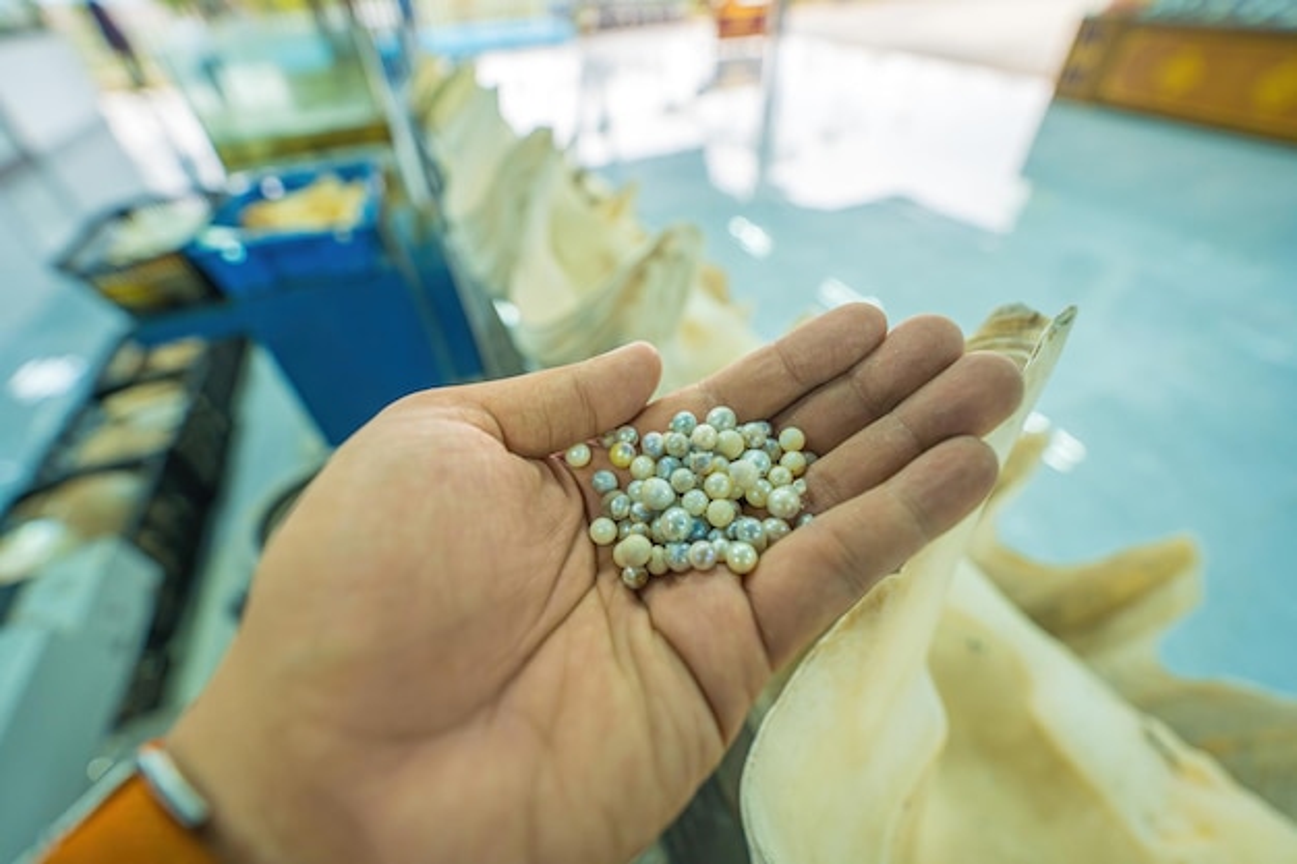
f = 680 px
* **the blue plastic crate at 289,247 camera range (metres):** 1.14
